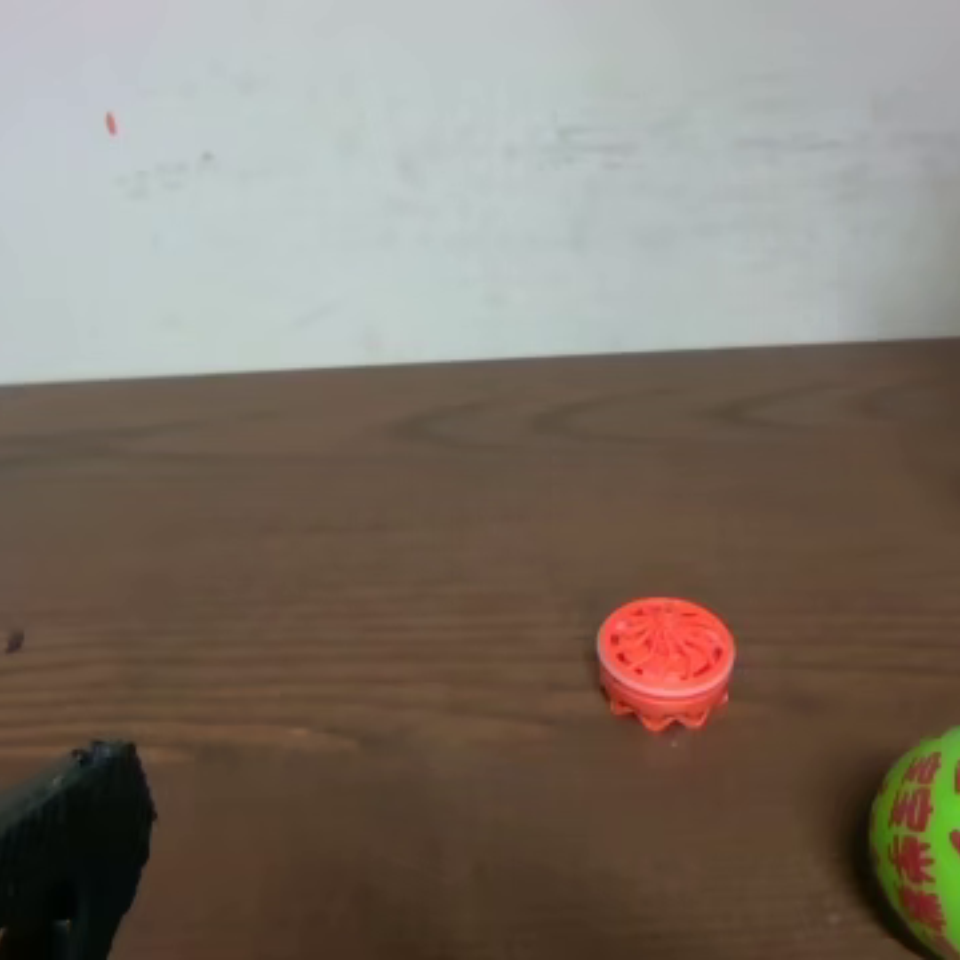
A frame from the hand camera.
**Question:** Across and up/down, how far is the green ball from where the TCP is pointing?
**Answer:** Right 10.3cm; down 10.6cm.

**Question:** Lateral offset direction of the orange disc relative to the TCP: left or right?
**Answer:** Right.

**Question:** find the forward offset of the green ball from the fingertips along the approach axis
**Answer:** 10.1cm.

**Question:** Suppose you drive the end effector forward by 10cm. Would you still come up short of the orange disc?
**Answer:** Yes.

